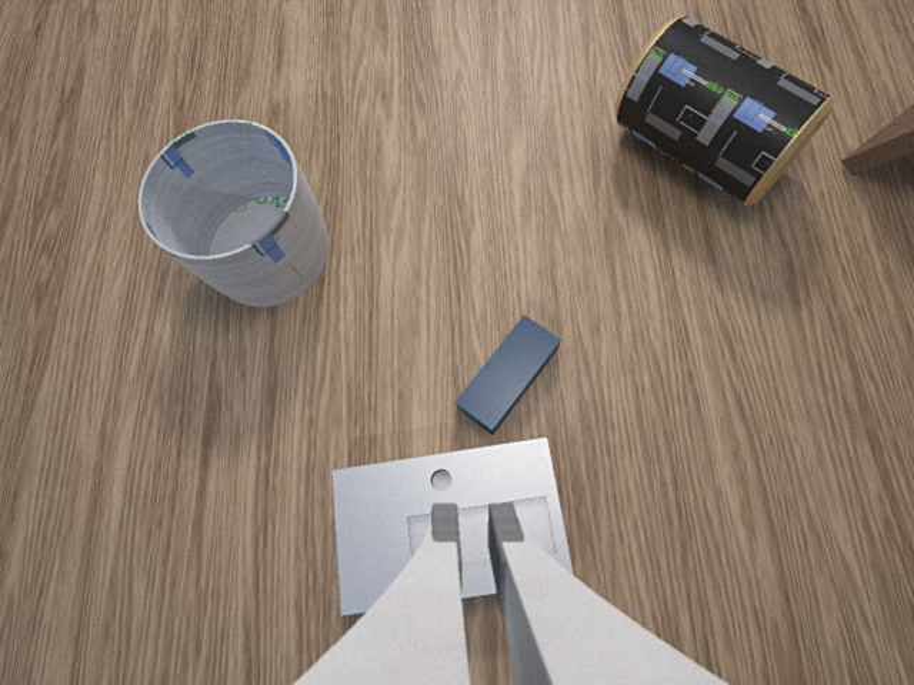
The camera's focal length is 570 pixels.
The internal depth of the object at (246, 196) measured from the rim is 7.4 cm.
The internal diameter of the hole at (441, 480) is 1.2 cm.
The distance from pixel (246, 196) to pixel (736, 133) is 32.3 cm.
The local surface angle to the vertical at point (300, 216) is 1 degree.
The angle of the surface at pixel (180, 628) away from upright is 90 degrees.
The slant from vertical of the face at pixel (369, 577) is 90 degrees.
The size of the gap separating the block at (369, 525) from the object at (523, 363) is 1.0 cm.
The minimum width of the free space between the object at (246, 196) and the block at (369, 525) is 12.3 cm.
